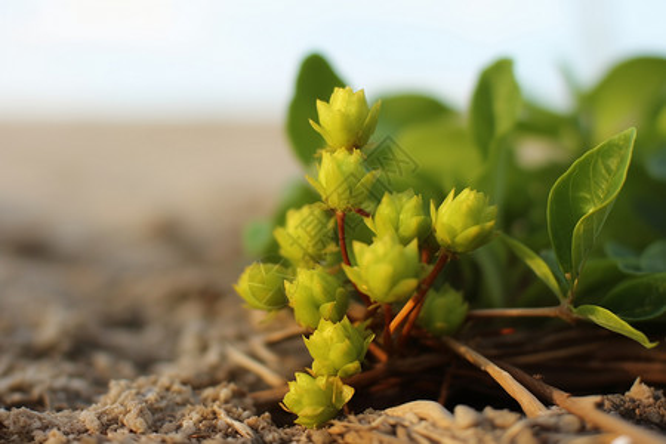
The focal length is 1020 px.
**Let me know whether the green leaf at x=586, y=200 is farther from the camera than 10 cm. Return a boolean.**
true

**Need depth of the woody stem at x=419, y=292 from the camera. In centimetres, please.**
18.3 cm

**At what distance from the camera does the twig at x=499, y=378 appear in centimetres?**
18.7 cm

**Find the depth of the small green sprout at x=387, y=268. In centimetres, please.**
16.8 cm

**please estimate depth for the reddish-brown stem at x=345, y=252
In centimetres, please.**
18.4 cm

